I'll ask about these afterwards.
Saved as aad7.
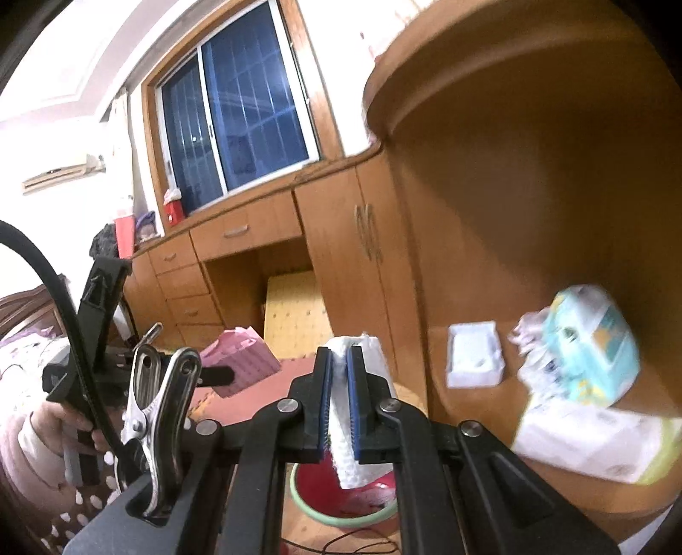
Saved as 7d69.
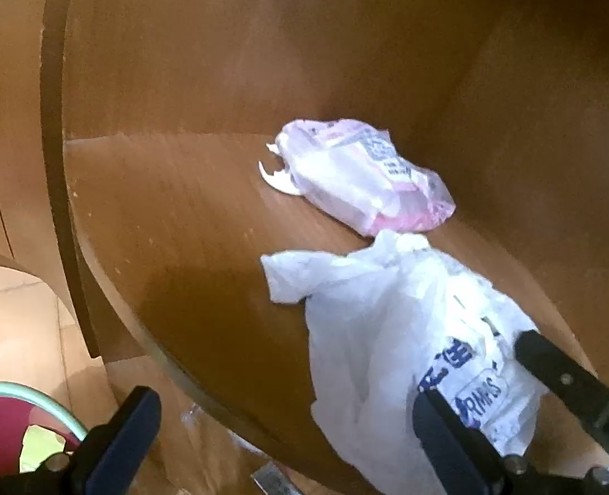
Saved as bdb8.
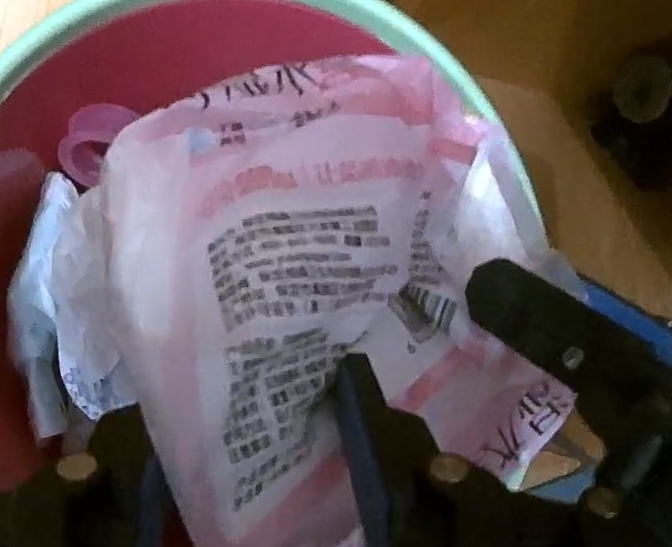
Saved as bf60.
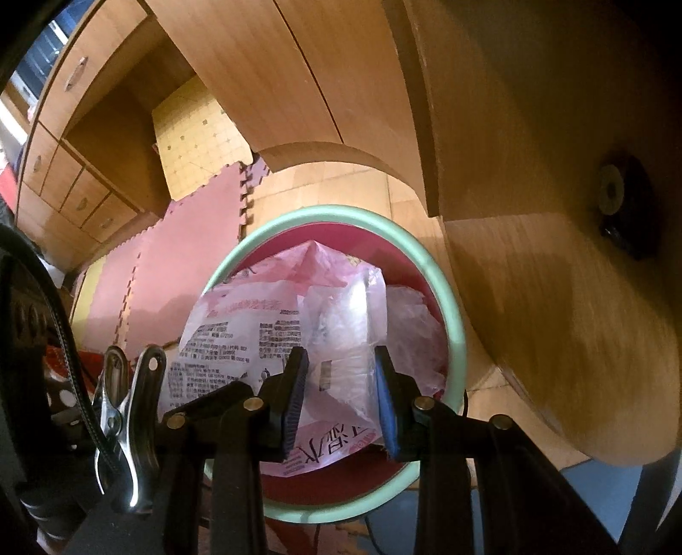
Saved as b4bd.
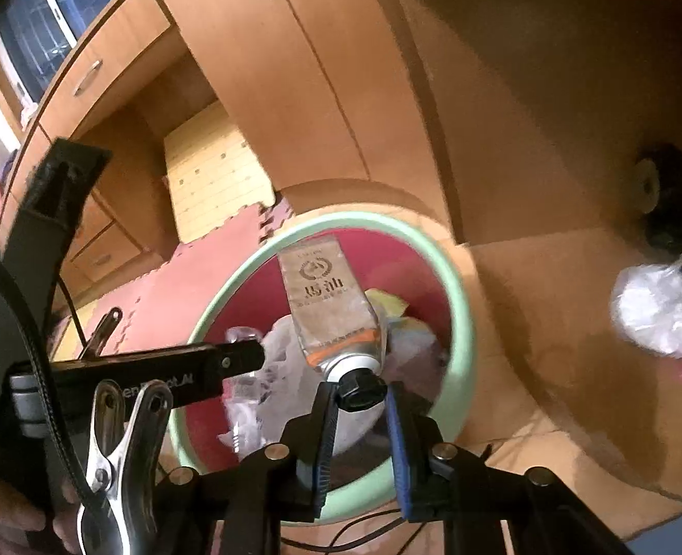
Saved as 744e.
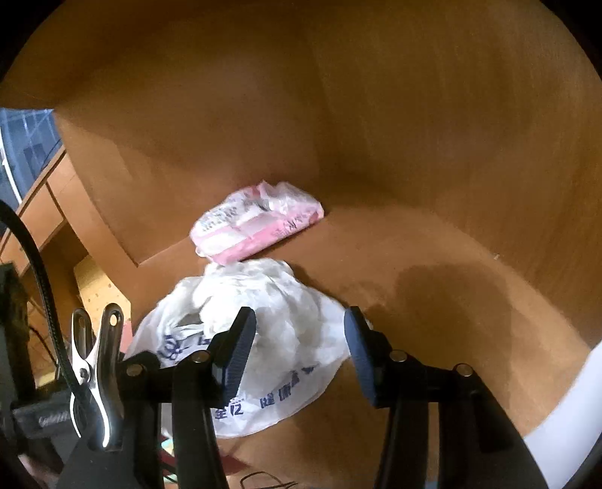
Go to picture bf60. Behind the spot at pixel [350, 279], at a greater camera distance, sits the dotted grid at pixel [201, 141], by 61.6 cm.
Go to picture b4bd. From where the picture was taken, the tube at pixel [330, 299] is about 15.4 cm away.
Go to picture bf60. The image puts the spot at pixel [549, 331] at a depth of 22.7 cm.
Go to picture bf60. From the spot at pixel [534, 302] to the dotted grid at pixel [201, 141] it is 106.5 cm.
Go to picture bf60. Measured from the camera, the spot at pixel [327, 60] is 29.0 cm away.
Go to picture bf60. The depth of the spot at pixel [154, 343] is 60.7 cm.
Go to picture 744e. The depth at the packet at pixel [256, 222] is 27.6 cm.
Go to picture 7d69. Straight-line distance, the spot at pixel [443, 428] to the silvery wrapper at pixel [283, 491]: 39.9 cm.
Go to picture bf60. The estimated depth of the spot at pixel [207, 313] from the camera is 14.7 cm.
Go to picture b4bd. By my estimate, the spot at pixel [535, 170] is 28.1 cm from the camera.
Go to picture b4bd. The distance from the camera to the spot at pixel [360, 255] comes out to 29.5 cm.
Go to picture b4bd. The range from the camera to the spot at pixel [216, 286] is 78.3 cm.
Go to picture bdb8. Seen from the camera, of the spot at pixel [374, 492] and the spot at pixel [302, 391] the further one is the spot at pixel [302, 391].
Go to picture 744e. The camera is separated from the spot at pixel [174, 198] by 31.9 cm.
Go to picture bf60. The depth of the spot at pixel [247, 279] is 15.7 cm.
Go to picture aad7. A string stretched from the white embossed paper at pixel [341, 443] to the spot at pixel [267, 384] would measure 116.2 cm.
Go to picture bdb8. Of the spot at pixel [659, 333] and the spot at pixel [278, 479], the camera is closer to the spot at pixel [278, 479].
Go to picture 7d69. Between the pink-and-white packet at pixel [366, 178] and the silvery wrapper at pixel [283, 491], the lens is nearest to the pink-and-white packet.
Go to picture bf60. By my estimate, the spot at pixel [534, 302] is 24.7 cm from the camera.
